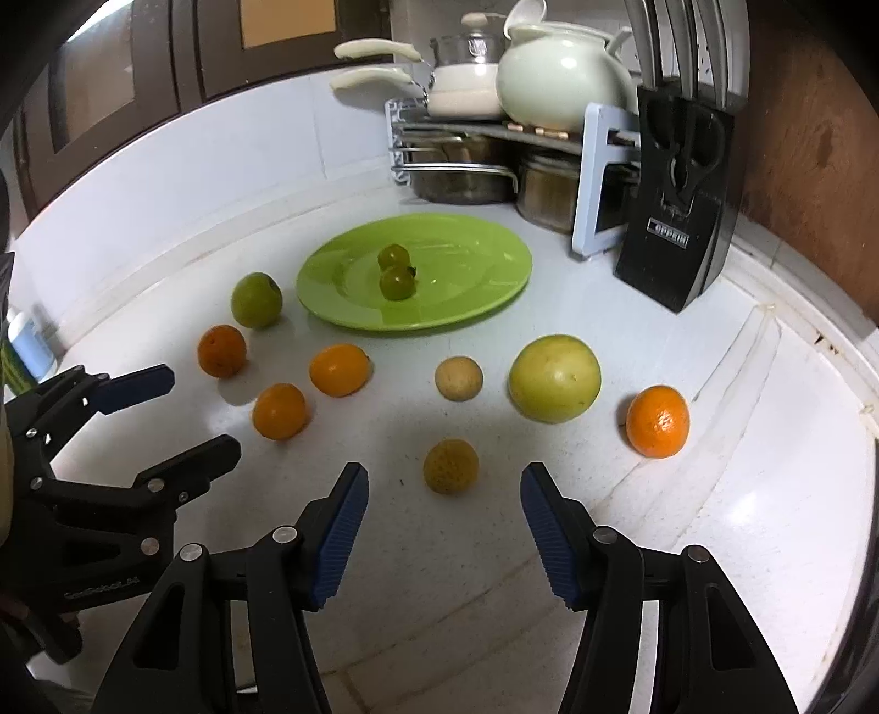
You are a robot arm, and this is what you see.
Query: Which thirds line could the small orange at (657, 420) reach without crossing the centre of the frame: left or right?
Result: right
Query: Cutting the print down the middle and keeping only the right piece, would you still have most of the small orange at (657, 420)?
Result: yes
